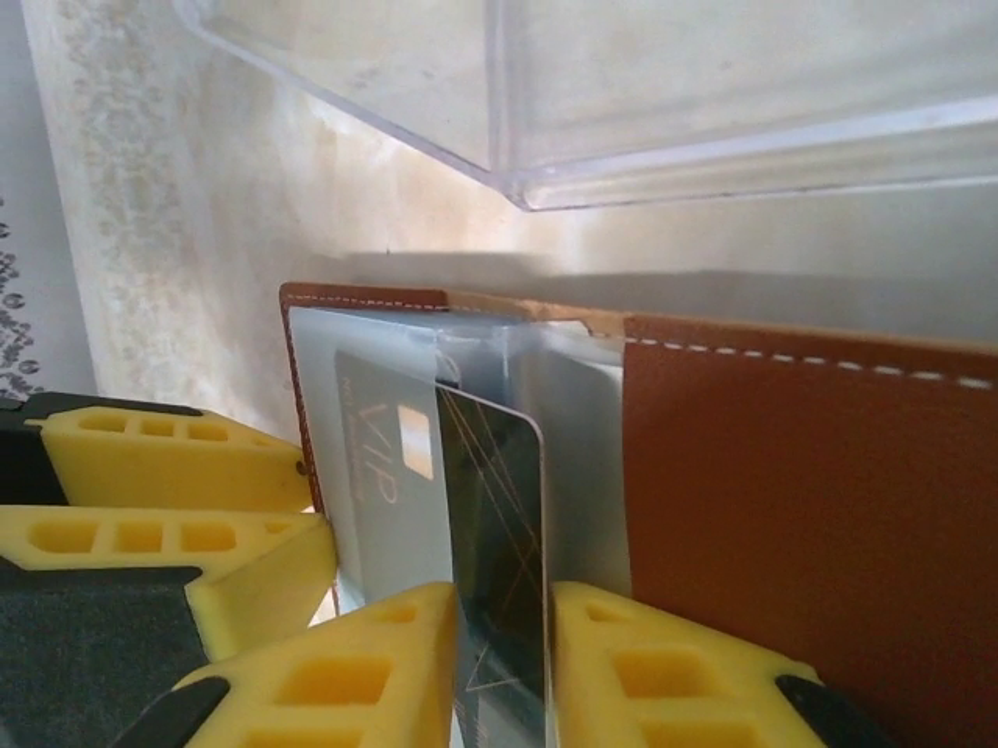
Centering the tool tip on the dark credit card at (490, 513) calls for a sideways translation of 0.2cm to the left.
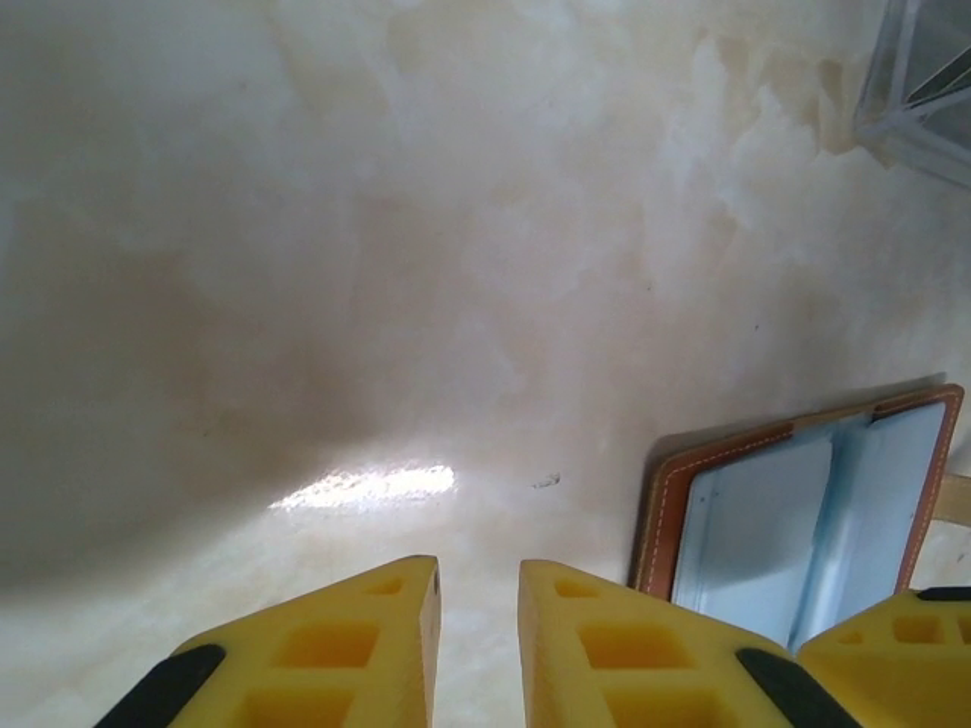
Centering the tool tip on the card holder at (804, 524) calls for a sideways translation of 10.1cm to the right.
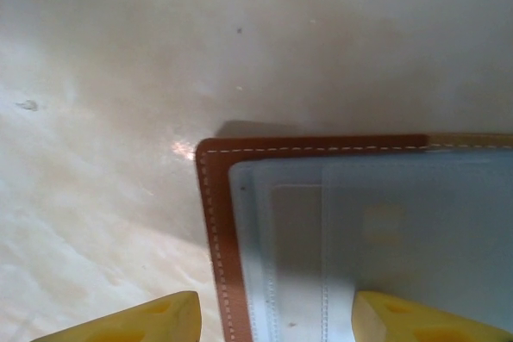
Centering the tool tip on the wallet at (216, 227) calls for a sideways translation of 1.8cm to the left.
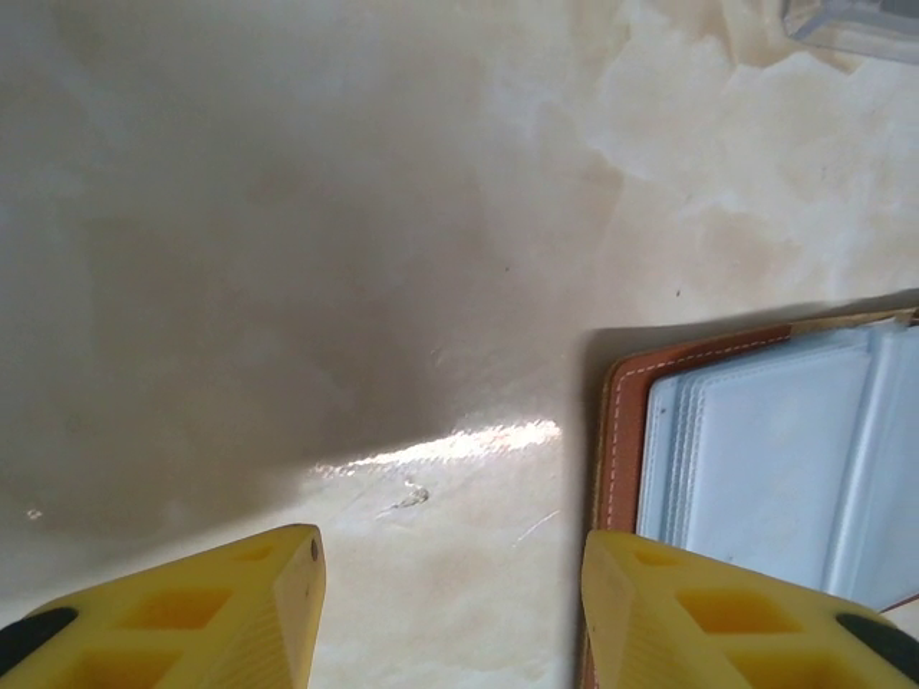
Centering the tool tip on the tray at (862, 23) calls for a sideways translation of 8.9cm to the right.
